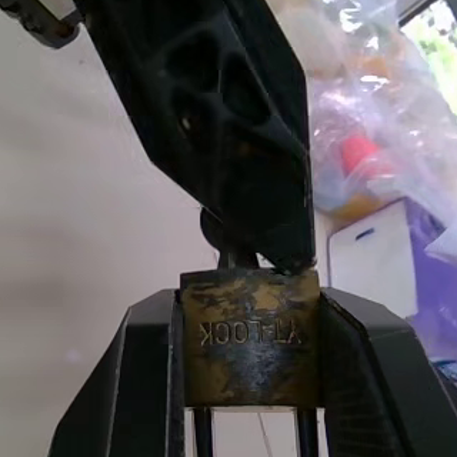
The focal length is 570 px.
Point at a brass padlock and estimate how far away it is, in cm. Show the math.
Position in the image: (250, 319)
Edge pixels: (249, 269), (249, 406)
Size in the image = 406 − 269 = 137 px
Physical size ≈ 2.2 cm
Distance from the camera = focal length × physical size / size in the image = 570 × 2.2 / 137 = 9.2 cm
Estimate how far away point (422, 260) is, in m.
0.32
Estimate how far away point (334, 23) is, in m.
0.41
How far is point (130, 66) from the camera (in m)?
0.09
